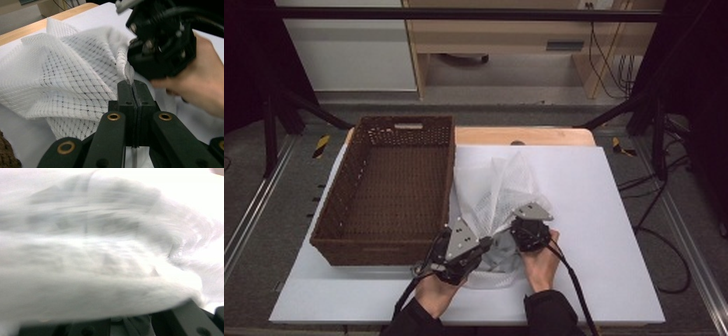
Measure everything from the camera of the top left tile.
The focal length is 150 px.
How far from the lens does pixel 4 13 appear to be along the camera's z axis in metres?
1.165

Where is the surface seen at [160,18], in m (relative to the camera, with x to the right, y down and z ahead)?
(0.040, -0.054, 0.125)

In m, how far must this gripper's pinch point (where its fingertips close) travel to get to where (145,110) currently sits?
0.037

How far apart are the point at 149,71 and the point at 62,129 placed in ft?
0.370

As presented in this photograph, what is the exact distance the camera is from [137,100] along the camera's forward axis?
0.085m

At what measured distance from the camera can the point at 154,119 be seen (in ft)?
0.225

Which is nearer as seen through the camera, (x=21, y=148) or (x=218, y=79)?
(x=218, y=79)

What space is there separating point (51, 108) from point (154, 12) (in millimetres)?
134

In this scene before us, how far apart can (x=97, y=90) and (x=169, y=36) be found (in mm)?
83

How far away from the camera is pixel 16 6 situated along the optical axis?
1.194 metres

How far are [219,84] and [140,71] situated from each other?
0.269 feet

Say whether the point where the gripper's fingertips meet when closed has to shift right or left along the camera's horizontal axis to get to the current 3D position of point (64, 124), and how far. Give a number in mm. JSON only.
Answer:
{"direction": "left", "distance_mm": 61}

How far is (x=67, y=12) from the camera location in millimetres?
516

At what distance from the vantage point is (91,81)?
134 millimetres

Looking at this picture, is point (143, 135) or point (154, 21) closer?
point (143, 135)

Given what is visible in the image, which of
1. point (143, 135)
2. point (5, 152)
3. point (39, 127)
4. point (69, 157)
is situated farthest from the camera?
point (39, 127)

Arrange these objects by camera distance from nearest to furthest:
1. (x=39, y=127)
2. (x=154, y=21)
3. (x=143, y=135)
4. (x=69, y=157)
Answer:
(x=69, y=157) < (x=143, y=135) < (x=154, y=21) < (x=39, y=127)

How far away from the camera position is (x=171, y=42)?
140 millimetres

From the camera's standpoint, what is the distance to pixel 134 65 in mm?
171

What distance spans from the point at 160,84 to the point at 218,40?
0.905 ft

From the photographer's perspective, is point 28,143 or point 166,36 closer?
point 166,36

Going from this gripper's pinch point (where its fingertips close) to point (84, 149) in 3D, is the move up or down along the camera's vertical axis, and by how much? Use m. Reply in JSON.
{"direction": "down", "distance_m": 0.019}

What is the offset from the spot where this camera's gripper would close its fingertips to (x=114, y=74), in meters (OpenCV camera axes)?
(-0.009, -0.016, 0.029)

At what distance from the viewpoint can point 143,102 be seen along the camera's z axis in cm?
8.0

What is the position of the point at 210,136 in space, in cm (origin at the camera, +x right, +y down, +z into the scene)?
(13.1, 6.9, 19.8)

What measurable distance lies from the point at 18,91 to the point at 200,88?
22.5 cm

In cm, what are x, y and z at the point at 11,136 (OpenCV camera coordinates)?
(-13.9, 7.3, 21.0)
